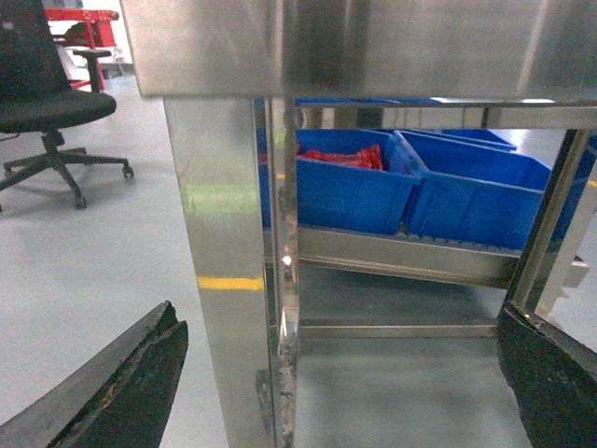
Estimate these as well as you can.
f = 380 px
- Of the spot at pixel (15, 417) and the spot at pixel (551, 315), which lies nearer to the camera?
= spot at pixel (15, 417)
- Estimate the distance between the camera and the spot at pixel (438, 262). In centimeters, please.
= 95.1
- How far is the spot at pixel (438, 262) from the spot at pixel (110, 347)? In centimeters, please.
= 95.0
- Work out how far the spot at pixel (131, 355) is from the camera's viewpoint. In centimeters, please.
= 7.6
